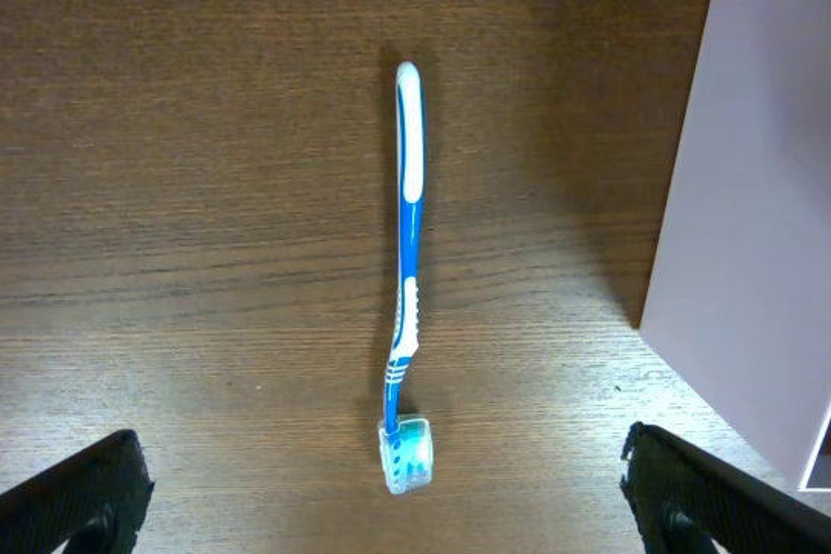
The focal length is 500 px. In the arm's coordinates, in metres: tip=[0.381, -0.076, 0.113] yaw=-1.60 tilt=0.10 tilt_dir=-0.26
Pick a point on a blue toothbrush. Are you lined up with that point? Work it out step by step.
Blue toothbrush: pixel (402, 431)
Where the gripper would land: (384, 256)
Gap right in the picture ≈ 0.009 m
Gap up in the picture ≈ -0.084 m
Picture right, in the arm's axes = (cos(yaw), sin(yaw)) = (cos(-1.60), sin(-1.60)) = (-0.029, -1.000)
Picture up, in the arm's axes = (-sin(yaw), cos(yaw)) = (1.000, -0.029)
Move = gap right · picture right + gap up · picture up = 0.009 · (-0.029, -1.000) + (-0.084) · (1.000, -0.029) = (-0.084, -0.007) m
New position = tip + move = (0.381, -0.076) + (-0.084, -0.007) = (0.297, -0.083) m
Length of the move = √((-0.084)² + (-0.007)²) = 0.084 m
Lined up (within 0.02 m)? 0.084 ≥ 0.02, so no
